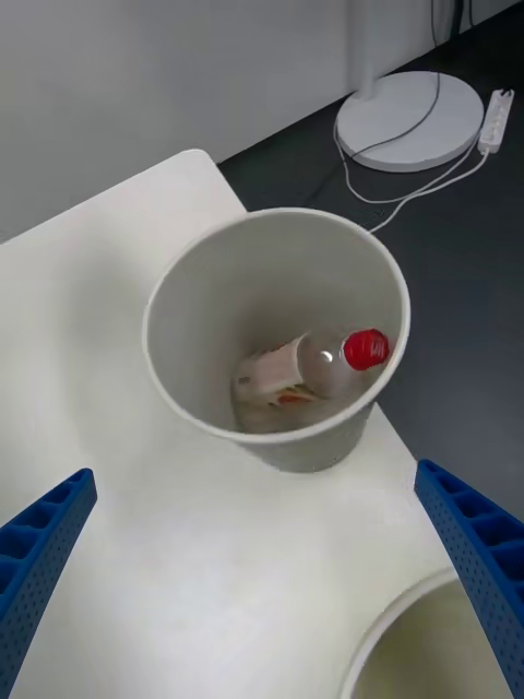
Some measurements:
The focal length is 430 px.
[request] The point at [472, 285] vs the point at [245, 131], which is nearer the lens?
[reply] point at [472, 285]
[request] Estimate how far from the lens the point at [170, 31] is. In feet, please. Just the number.
[reply] 4.6
[request] Which of the point at [405, 44] and the point at [50, 292] is at the front, depth-wise?
[reply] point at [50, 292]
[request] How long would a straight line from the point at [170, 31] to the point at [245, 131] be (feet)? Just the number.
[reply] 1.7
[request] Say how far the point at [152, 305] is from the point at [405, 44]. In feet, please. Just the number.
[reply] 7.1
[request] Estimate the distance between the camera and the point at [165, 293]. In feet, please. Just the number.
[reply] 1.2
[request] From the camera, how far is the point at [152, 305] (feet)? Just the number.
[reply] 1.2
